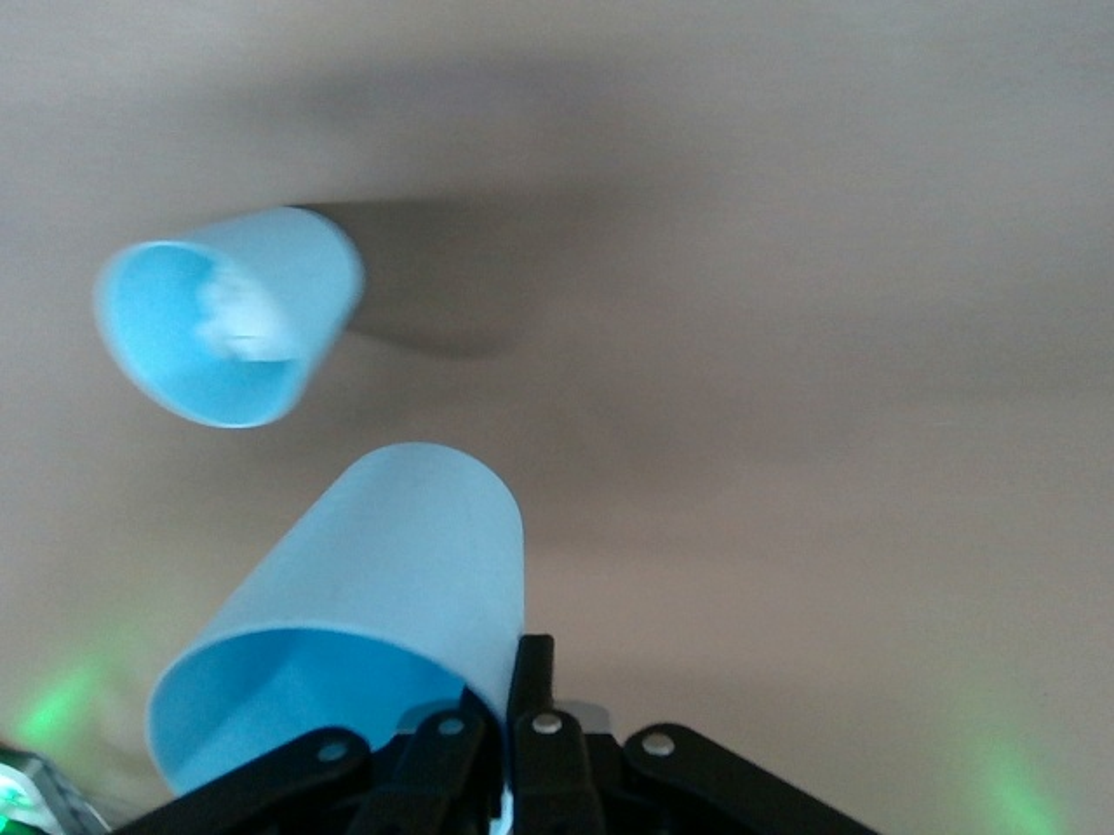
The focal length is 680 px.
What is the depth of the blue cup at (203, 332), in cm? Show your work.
Real size ≈ 10.4 cm
Opposite edges: (115, 357), (361, 290)
Size in the image = √((361 - 115)² + (357 - 290)²) = 255 px
Distance from the camera = focal length × real size / size in the image = 680 × 10.4 / 255 = 27.7 cm
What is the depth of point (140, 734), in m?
0.594
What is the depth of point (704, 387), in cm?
32.3
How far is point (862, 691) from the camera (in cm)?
41.3
